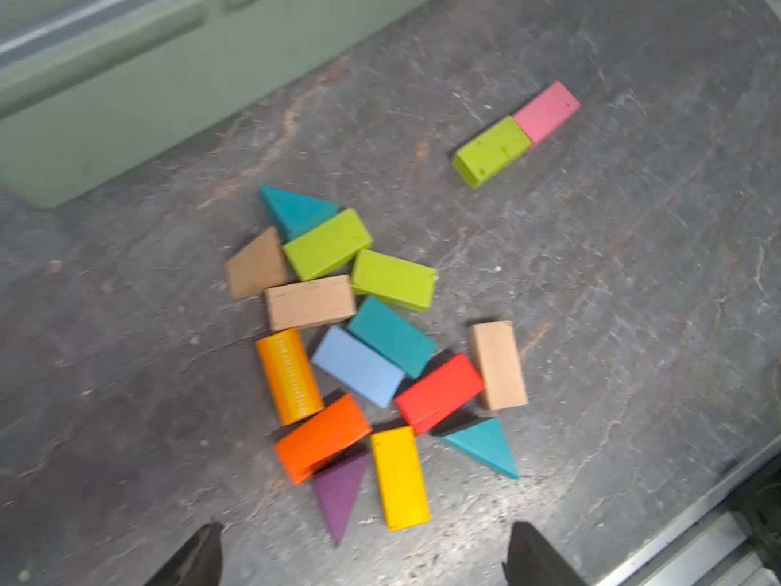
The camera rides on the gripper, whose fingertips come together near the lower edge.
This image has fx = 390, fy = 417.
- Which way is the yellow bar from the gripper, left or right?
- Right
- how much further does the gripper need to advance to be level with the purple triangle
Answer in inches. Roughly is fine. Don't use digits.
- Four inches
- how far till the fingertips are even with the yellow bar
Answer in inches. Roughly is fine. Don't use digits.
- Five inches
